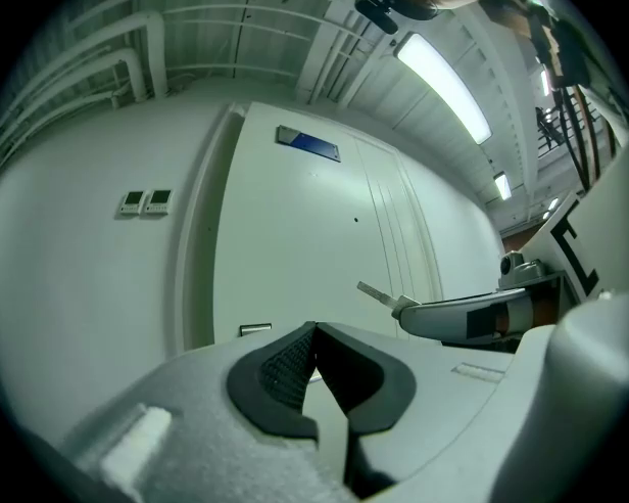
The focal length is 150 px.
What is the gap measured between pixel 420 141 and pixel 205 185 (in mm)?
1892

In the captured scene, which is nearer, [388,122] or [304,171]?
[304,171]

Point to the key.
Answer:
(377,293)

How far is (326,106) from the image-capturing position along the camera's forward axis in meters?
0.76

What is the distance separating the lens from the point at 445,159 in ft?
4.55

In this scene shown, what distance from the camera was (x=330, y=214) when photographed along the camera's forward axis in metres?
0.46

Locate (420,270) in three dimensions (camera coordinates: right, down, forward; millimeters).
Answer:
(450, 82, 582)

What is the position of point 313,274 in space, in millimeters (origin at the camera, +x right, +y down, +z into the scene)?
(-1, 58, 386)

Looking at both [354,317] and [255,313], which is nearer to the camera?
[255,313]

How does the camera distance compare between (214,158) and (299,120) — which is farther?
(299,120)

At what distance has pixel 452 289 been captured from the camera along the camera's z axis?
671mm

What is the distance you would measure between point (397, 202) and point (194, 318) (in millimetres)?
858

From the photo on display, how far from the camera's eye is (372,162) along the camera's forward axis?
2.217 feet

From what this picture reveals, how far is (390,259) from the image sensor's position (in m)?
0.52

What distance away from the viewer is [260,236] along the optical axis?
357 mm

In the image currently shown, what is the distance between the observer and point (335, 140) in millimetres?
603

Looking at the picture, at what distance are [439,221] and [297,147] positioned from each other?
36.76 inches

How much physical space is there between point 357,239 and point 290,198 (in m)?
0.24
